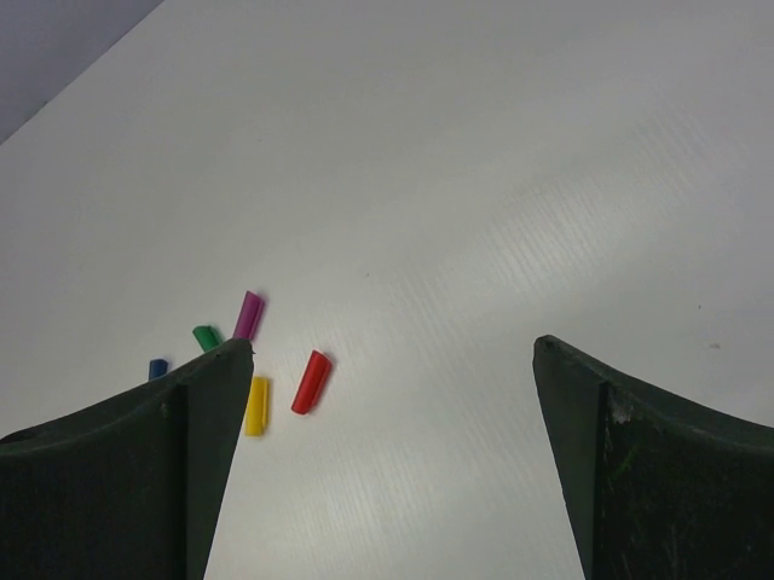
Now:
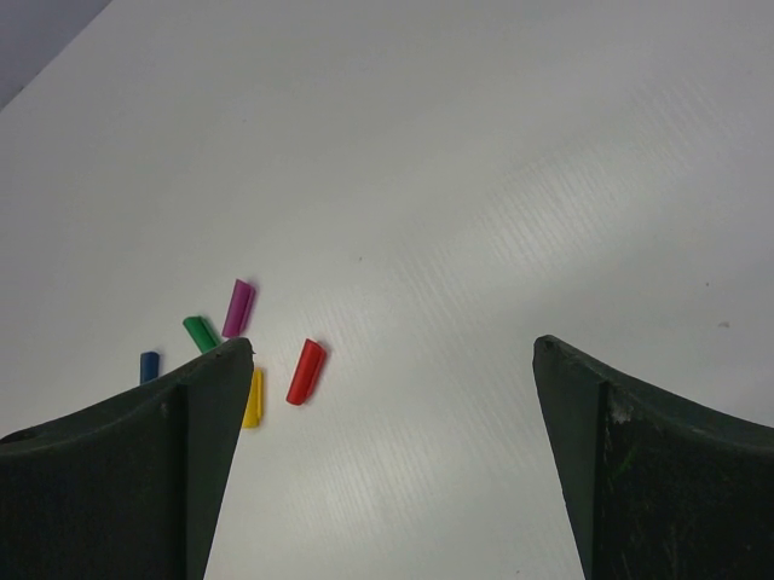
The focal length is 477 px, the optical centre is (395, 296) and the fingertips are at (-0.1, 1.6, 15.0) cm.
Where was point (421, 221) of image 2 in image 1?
[427, 240]
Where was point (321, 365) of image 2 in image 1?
[326, 376]
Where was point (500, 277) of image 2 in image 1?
[502, 295]
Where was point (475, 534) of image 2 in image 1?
[473, 545]
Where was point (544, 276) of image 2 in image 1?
[545, 296]
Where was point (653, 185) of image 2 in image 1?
[649, 212]
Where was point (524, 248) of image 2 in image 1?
[525, 268]
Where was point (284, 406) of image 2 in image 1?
[289, 415]
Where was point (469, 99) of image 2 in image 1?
[475, 126]
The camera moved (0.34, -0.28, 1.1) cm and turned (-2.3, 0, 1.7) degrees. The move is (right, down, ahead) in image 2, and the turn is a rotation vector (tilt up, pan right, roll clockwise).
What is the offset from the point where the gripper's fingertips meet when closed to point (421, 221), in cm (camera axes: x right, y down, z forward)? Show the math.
Same point in image 1: (427, 240)
Lens distortion: small
Corrected for the turn = (427, 240) rotated by (2.3, 0, -1.7) degrees = (425, 220)
Parallax in x = 425 − 421 = 4 px, too small to triangulate
Depth ≈ 29.4 cm
Right of the camera = (x − centre x) × depth / focal length = (421 − 395) × 29.4 / 477 = 1.6 cm
Down from the camera = (y − centre y) × depth / focal length = (221 − 296) × 29.4 / 477 = -4.6 cm
From the fingertips = (right, down, depth) − fingertips = (1.6, -4.6, 29.4) − (-0.1, 1.6, 15.0) = (1.7, -6.2, 14.4) cm
Between the fingers? no
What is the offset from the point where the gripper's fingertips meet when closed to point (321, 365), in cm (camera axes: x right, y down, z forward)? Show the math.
Same point in image 1: (326, 376)
Lens distortion: small
Corrected for the turn = (326, 376) rotated by (2.3, 0, -1.7) degrees = (329, 358)
Parallax in x = 329 − 321 = 8 px, too small to triangulate
Depth ≈ 30.4 cm
Right of the camera = (x − centre x) × depth / focal length = (321 − 395) × 30.4 / 477 = -4.7 cm
Down from the camera = (y − centre y) × depth / focal length = (365 − 296) × 30.4 / 477 = 4.4 cm
From the fingertips = (right, down, depth) − fingertips = (-4.7, 4.4, 30.4) − (-0.1, 1.6, 15.0) = (-4.6, 2.8, 15.4) cm
Between the fingers? no
